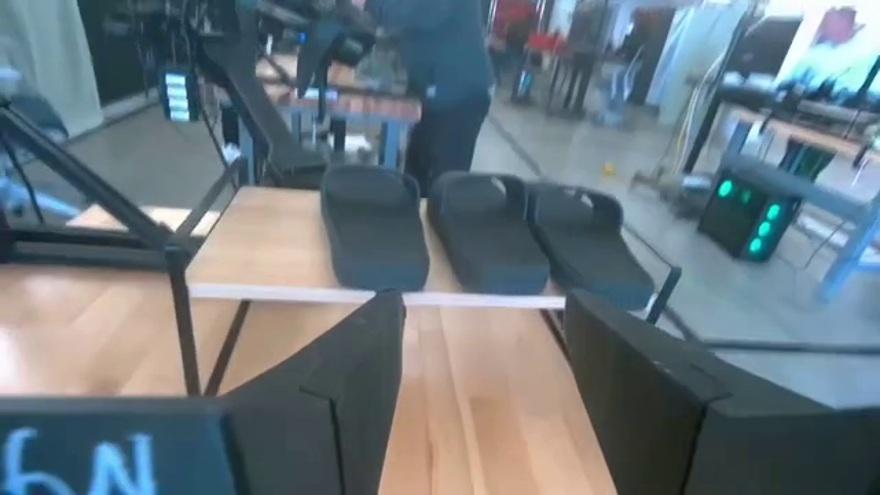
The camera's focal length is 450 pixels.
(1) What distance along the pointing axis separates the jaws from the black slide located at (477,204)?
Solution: That'd be 34.8 centimetres.
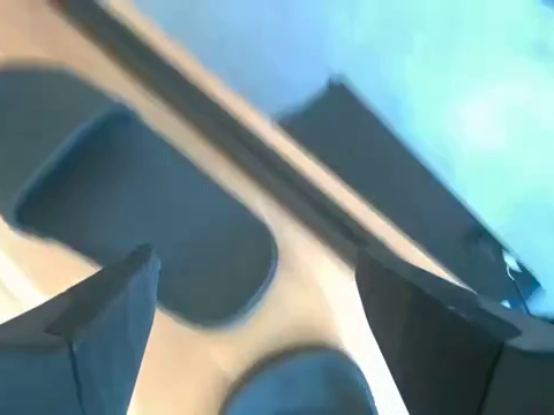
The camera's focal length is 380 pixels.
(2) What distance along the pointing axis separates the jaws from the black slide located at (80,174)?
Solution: That'd be 12.1 centimetres.
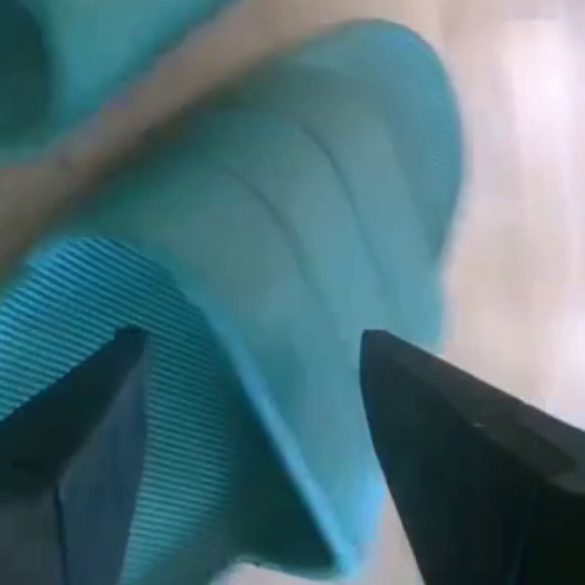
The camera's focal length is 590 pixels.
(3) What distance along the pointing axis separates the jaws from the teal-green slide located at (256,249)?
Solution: That'd be 3.7 centimetres.
